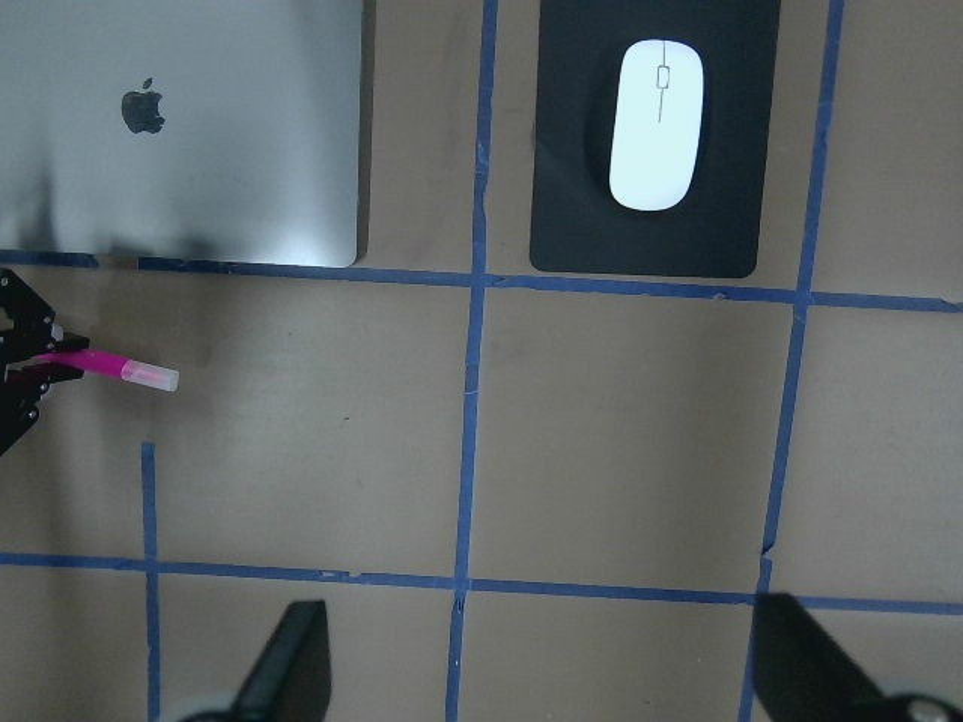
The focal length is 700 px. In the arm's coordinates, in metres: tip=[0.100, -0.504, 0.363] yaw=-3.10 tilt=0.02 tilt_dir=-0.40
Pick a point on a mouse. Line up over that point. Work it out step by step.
Mouse: at (656, 128)
Going straight down, the gripper lands at: (509, 386)
Offset right in the picture ≈ 0.103 m
Offset up in the picture ≈ 0.179 m
Picture right, in the arm's axes = (cos(yaw), sin(yaw)) = (cos(-3.10), sin(-3.10)) = (-0.999, -0.042)
Picture up, in the arm's axes = (-sin(yaw), cos(yaw)) = (0.042, -0.999)
Move = offset right · picture right + offset up · picture up = 0.103 · (-0.999, -0.042) + 0.179 · (0.042, -0.999) = (-0.095, -0.183) m
Target = tip + move = (0.100, -0.504) + (-0.095, -0.183) = (0.005, -0.687) m
Distance to move = √((-0.095)² + (-0.183)²) = 0.206 m
Already lined up (within 0.02 m)? 0.206 ≥ 0.02, so no
